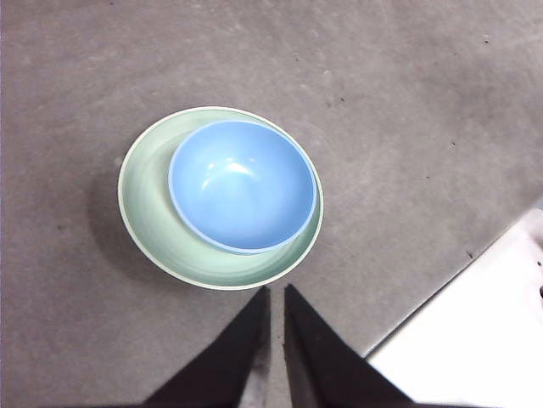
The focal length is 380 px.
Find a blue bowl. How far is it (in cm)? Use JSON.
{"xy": [242, 187], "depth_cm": 39.3}
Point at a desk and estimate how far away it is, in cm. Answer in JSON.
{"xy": [408, 127], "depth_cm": 51.8}
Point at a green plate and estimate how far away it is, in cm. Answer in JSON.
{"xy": [148, 221], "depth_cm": 33.2}
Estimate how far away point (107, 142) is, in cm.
39.5
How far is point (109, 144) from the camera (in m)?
0.40
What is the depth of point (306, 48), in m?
0.53
